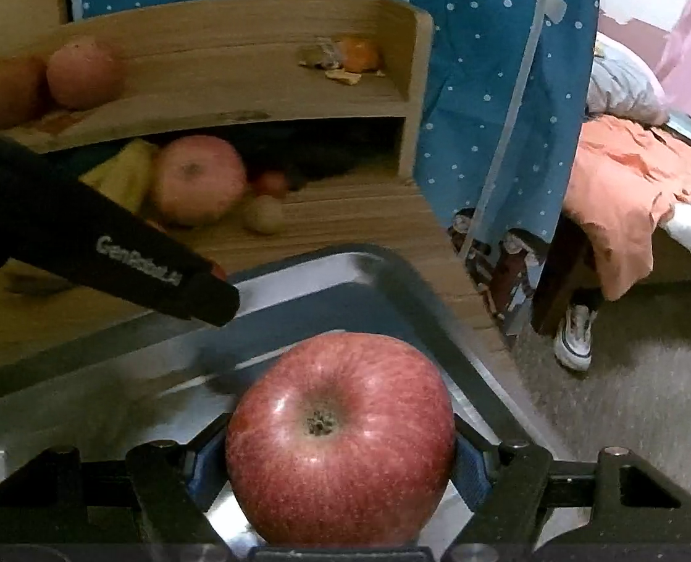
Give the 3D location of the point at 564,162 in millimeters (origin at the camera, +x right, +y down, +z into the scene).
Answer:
(225, -125, 430)

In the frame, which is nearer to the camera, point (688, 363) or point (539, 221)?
point (539, 221)

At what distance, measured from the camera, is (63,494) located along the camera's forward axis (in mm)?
64

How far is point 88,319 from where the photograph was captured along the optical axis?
246 millimetres

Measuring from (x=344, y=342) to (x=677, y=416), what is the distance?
4.469 ft

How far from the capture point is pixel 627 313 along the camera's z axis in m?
1.30

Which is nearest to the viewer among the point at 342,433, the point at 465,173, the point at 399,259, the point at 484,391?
the point at 342,433

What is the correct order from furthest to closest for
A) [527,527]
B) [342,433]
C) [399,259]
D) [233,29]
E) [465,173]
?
[465,173]
[233,29]
[399,259]
[342,433]
[527,527]

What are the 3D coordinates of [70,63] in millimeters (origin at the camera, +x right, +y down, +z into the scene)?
(-213, -174, 287)

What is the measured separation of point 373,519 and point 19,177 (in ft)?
0.35

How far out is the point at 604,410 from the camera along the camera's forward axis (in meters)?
1.05

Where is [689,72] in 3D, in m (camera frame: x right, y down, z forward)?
(1.647, -1.036, 1.595)

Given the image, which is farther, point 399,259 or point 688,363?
point 688,363

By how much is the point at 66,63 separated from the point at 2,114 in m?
0.07

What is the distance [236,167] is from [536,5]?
0.30 metres

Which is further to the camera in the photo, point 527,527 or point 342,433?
point 342,433

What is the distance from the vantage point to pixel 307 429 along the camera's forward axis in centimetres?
10.2

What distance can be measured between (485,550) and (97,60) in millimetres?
385

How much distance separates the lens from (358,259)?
27.6 centimetres

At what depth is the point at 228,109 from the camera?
313mm

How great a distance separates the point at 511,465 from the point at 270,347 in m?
0.17

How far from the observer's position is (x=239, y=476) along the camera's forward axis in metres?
0.10

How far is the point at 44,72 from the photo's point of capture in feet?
0.98
